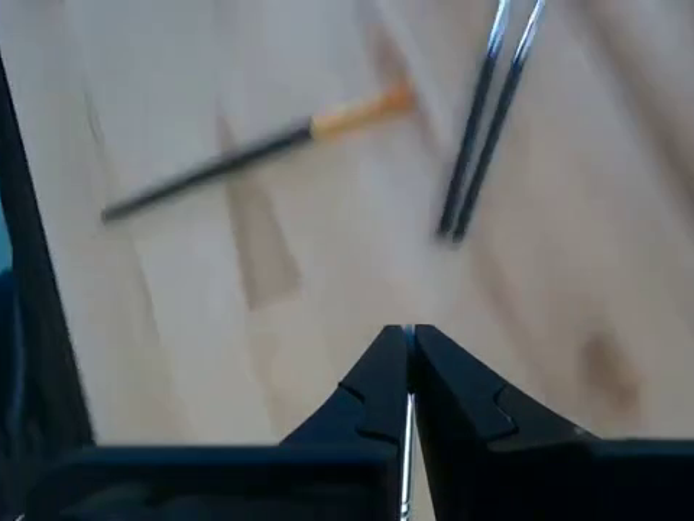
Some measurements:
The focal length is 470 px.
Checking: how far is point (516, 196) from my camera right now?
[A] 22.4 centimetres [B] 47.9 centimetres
A
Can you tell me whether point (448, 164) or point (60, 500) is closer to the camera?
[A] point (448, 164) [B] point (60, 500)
B
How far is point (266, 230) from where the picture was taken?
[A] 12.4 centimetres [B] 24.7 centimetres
B
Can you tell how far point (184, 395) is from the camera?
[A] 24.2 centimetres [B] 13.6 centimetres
A
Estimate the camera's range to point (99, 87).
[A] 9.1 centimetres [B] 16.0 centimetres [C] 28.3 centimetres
C
